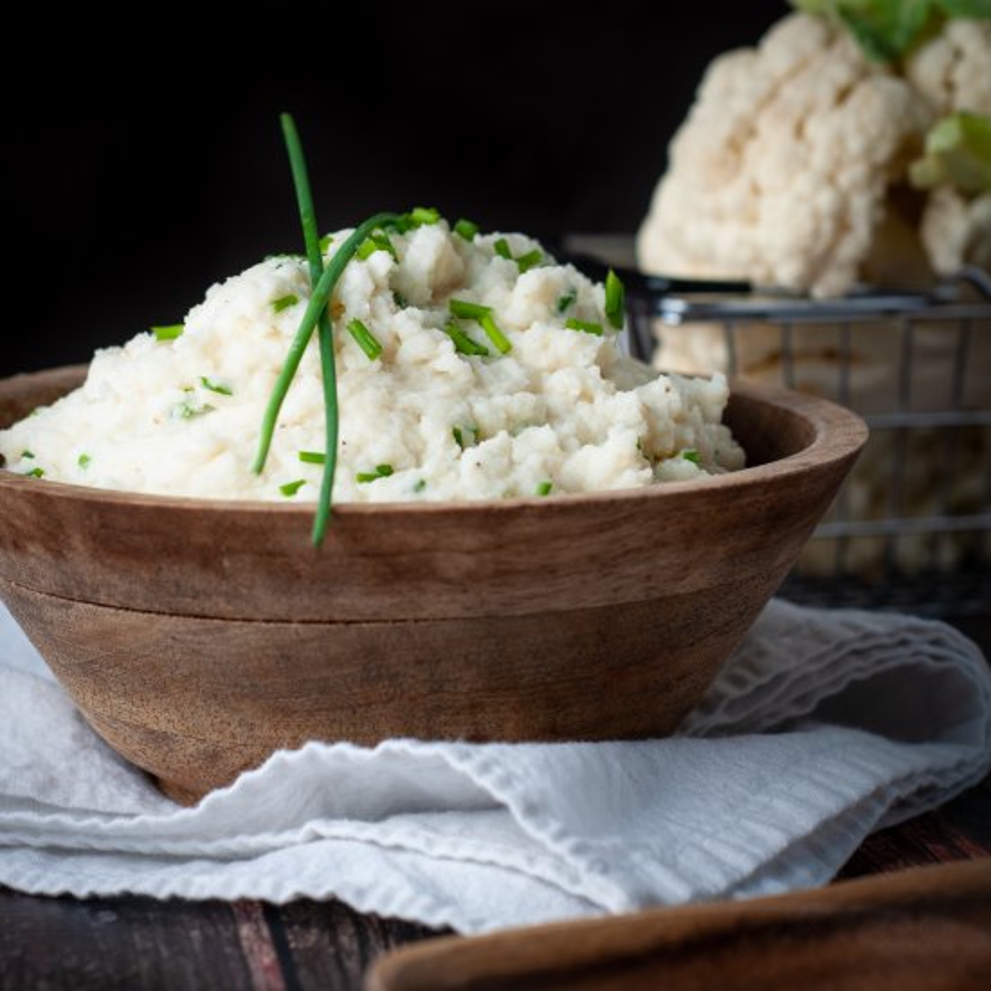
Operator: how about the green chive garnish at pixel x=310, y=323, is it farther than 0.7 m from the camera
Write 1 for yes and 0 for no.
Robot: 0
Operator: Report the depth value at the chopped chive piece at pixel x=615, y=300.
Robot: It's roughly 0.517 m from the lens.
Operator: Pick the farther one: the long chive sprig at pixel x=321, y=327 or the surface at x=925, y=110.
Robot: the surface at x=925, y=110
